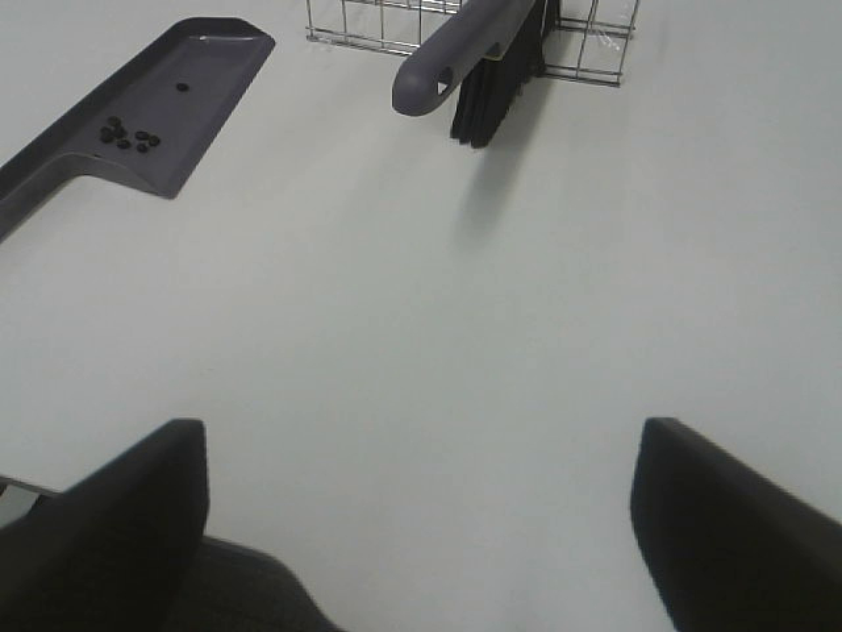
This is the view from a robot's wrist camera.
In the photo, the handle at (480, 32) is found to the right of the gripper.
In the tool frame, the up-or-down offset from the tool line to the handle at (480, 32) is 7.7 cm up.
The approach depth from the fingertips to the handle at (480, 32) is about 35.1 cm.
